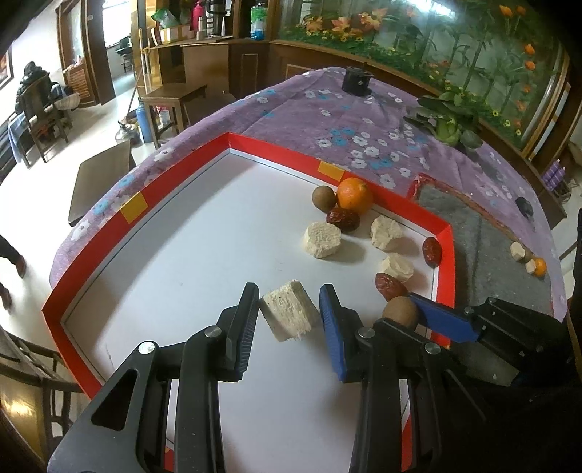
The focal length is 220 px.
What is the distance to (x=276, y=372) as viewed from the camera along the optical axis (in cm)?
11.5

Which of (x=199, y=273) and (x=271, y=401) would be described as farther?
(x=199, y=273)

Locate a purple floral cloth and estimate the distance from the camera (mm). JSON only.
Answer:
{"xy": [349, 119], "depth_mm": 329}

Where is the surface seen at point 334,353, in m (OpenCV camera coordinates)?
(0.018, 0.044, 0.077)

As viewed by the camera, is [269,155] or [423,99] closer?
[269,155]

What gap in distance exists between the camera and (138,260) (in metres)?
0.143

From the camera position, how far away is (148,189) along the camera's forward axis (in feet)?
0.517

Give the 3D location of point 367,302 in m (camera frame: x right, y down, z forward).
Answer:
(0.057, 0.046, 0.148)

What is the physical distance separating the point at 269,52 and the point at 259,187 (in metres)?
1.349

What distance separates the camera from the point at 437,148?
33.5 cm

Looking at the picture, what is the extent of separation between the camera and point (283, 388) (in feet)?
0.360

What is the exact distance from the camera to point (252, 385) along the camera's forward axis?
0.109 meters

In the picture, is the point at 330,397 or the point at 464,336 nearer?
the point at 464,336

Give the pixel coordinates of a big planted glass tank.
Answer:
[454, 46]

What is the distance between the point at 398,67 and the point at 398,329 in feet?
4.501

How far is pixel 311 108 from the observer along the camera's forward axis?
332mm

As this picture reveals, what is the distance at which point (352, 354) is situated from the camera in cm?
6.9

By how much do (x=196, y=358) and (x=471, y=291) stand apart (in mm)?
243

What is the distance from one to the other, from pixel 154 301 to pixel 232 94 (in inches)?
58.06
